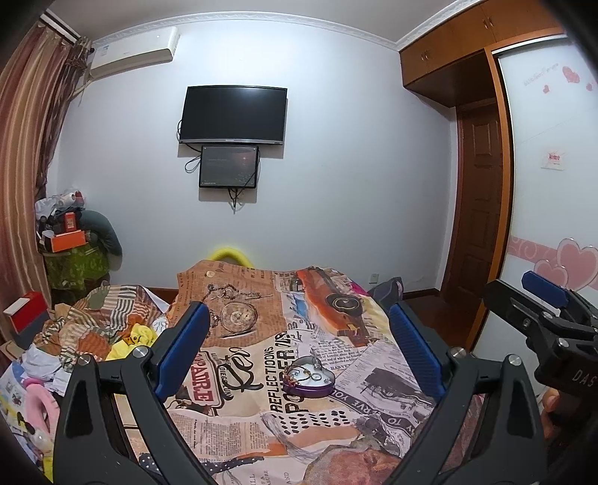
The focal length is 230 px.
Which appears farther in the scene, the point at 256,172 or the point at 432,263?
the point at 432,263

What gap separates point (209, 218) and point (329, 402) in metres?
1.45

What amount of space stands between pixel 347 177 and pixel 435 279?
1501 mm

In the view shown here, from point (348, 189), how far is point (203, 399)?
1.65 meters

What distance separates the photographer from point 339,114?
1572 mm

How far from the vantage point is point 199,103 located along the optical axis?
4.164 ft

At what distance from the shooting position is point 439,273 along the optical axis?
2119mm

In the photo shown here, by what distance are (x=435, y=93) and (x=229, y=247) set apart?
2292mm

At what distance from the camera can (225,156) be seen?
4.595 ft

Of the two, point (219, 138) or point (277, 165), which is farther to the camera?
point (277, 165)

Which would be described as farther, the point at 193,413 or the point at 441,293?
the point at 441,293

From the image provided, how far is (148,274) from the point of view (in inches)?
59.21

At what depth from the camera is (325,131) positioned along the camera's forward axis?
62.19 inches

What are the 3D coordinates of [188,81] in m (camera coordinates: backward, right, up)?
(-1.268, -0.830, 1.190)

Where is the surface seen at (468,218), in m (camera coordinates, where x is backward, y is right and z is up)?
(-1.734, 1.590, 0.208)

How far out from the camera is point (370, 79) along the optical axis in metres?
1.55

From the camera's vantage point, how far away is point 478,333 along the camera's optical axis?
992mm
